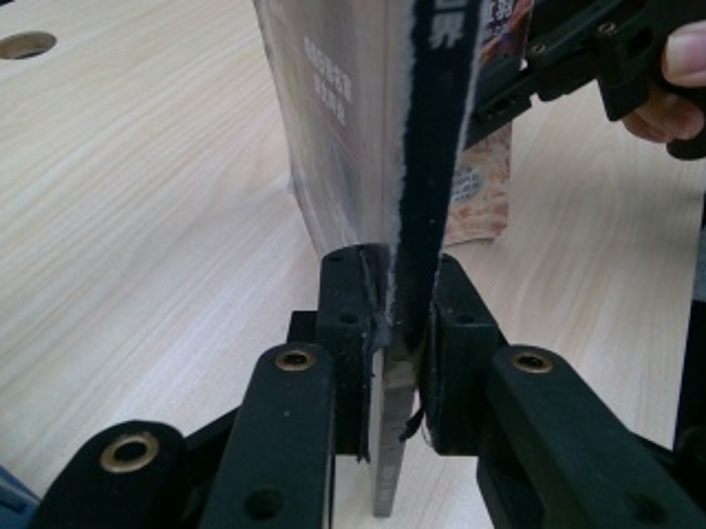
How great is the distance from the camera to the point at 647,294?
25.0cm

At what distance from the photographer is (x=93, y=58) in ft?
1.27

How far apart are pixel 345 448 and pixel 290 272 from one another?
0.18 metres

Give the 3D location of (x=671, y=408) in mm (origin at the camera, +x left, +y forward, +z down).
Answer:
(-140, 210, 63)

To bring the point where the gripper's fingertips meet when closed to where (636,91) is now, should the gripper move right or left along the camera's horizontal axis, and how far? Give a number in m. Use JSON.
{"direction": "right", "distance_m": 0.104}

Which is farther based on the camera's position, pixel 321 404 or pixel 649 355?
pixel 649 355

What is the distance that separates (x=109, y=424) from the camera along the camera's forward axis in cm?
19.7

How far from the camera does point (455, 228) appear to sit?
0.844ft

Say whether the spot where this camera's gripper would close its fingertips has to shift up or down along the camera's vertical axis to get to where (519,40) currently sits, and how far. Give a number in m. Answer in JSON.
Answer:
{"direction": "up", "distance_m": 0.098}

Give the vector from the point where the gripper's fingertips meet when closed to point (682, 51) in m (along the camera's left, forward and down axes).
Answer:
(-0.106, 0.052, -0.081)

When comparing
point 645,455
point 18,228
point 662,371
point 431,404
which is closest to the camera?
point 645,455

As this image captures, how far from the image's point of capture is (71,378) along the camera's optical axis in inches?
8.24

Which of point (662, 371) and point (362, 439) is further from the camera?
point (662, 371)

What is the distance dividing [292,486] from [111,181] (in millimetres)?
290

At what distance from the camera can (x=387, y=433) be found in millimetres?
97

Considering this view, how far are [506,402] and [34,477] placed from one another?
0.643ft

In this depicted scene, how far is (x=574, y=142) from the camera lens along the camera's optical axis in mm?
332

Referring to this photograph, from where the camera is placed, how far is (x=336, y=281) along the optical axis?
92 mm

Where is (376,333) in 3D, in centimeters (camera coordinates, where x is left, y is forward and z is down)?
(-0.4, 8.1, 1.2)

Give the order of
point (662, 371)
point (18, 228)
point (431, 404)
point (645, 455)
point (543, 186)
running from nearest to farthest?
point (645, 455)
point (431, 404)
point (662, 371)
point (18, 228)
point (543, 186)

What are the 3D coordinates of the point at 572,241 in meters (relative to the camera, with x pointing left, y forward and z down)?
(-0.125, 0.273, -0.013)

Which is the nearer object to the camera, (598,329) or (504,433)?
(504,433)

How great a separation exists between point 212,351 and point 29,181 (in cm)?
17.7

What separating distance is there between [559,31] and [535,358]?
14.9 centimetres

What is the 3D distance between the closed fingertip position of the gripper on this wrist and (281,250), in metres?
0.15

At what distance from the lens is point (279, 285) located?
0.25 meters

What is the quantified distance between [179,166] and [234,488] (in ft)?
0.93
